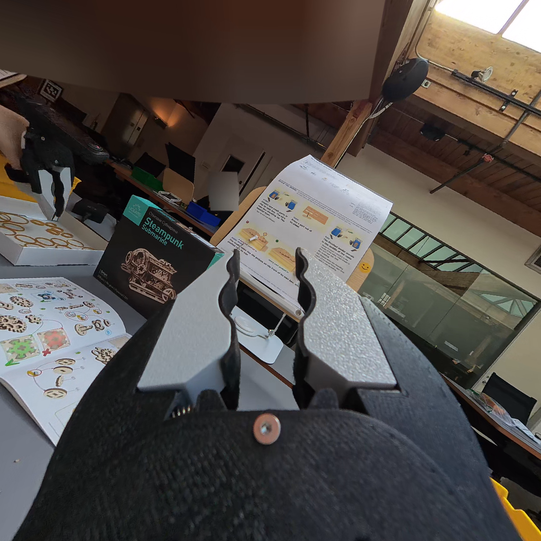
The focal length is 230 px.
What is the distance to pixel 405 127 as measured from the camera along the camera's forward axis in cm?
342.1

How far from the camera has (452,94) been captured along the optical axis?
2.450 metres

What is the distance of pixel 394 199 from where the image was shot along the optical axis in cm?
376.8

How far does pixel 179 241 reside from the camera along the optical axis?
0.376 metres

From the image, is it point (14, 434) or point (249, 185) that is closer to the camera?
point (14, 434)

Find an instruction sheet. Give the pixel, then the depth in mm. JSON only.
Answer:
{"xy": [307, 222], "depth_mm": 533}

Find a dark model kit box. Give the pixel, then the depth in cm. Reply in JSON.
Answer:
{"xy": [152, 257], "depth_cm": 38.9}

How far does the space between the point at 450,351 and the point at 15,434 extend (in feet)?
16.713

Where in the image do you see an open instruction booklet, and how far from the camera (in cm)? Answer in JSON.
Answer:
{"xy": [50, 336], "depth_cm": 25.7}

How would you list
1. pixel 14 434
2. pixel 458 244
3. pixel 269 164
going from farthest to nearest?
pixel 269 164, pixel 458 244, pixel 14 434

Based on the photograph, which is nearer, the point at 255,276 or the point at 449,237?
the point at 255,276

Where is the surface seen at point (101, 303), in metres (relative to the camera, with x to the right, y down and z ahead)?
(-0.259, 0.050, 0.347)

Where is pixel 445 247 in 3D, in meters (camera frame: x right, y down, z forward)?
(2.917, -0.379, 3.793)

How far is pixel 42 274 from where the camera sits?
0.353 metres

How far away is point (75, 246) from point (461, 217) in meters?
4.719

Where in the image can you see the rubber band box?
[52,254]

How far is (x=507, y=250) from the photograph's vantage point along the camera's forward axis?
11.449 feet

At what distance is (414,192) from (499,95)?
1.499m

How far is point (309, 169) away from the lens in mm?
613

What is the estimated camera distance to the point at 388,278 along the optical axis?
13.614 ft

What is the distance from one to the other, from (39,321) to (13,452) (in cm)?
13.7
